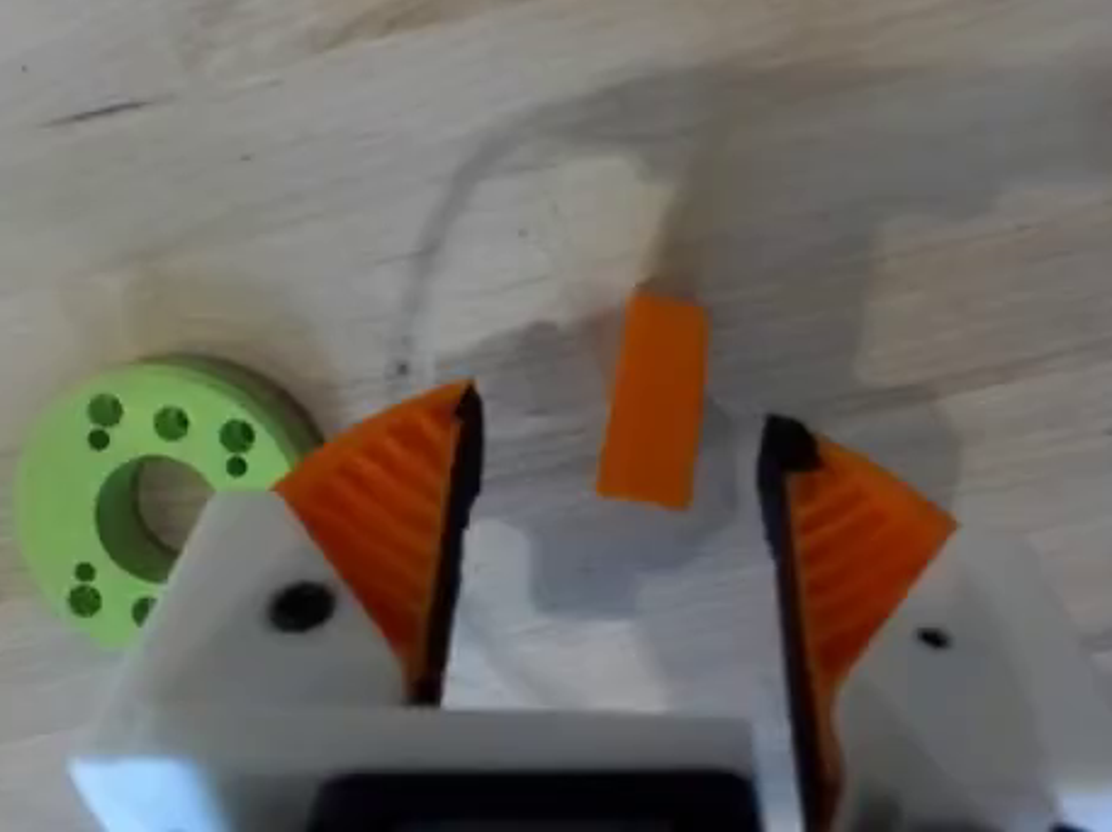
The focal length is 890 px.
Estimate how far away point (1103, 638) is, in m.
0.268
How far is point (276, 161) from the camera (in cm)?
25.9
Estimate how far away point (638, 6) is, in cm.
24.9
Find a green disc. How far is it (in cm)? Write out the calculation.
Pixel: (183, 409)
Edges: (37, 579), (235, 368)
Span in pixels = √((235 − 37)² + (579 − 368)²) = 289 px
Physical span ≈ 8.4 cm
Depth = focal length × physical span ÷ span in pixels = 890 × 8.4 ÷ 289 = 25.9 cm
